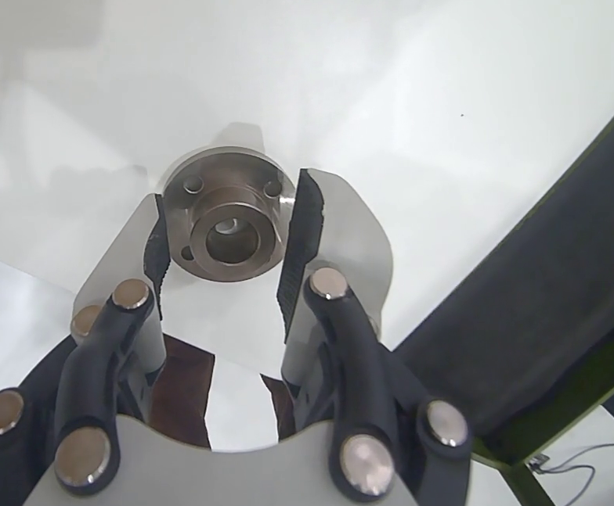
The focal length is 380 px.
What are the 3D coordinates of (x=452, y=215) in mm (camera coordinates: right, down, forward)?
(61, -16, 173)

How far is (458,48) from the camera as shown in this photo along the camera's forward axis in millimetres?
135

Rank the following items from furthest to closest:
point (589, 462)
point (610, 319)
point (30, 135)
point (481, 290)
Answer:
point (589, 462), point (610, 319), point (481, 290), point (30, 135)

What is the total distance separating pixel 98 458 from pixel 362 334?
5.5cm

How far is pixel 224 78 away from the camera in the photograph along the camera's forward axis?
0.392 ft

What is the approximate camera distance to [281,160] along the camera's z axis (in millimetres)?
141

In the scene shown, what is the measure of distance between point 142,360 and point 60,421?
0.071 ft

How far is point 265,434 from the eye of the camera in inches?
46.54

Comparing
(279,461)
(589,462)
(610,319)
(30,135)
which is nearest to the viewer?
(279,461)

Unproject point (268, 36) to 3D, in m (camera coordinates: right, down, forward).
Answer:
(-0.013, -0.072, 0.116)

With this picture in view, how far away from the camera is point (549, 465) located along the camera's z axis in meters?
1.785

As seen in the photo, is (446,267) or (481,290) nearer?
(446,267)

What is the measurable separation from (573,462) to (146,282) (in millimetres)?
2274

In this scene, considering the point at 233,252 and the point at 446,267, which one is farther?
the point at 446,267

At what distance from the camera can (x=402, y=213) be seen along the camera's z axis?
0.167 metres

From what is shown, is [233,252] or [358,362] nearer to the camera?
[358,362]

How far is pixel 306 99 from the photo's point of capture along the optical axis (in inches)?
5.15

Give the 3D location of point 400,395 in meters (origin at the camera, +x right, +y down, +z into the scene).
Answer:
(0.018, 0.028, 0.082)

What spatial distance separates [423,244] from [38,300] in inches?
18.92

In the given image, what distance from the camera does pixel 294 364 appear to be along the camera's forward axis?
9.7 cm

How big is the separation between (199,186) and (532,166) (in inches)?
5.53

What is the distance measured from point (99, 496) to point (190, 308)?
4.54 inches

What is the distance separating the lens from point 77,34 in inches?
3.94
